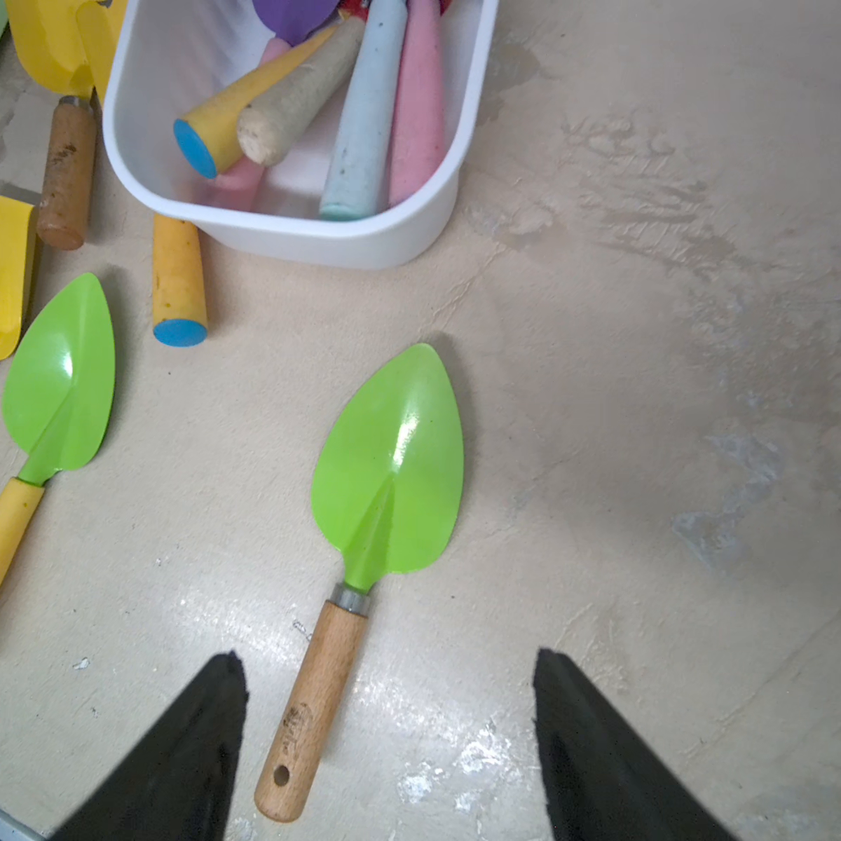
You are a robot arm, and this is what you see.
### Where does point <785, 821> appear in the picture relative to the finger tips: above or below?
below

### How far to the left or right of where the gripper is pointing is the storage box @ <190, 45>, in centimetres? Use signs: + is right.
-11

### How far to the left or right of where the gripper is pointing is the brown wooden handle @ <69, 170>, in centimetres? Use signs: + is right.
-18

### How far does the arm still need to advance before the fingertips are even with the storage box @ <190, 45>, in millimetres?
249

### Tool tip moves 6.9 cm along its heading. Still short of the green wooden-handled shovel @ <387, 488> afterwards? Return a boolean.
true

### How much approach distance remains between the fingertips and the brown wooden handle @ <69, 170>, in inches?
9

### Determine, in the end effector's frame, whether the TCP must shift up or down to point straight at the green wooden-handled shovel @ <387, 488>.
down

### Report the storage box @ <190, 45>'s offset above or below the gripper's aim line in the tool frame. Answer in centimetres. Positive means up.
14

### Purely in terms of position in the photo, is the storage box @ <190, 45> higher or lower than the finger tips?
higher

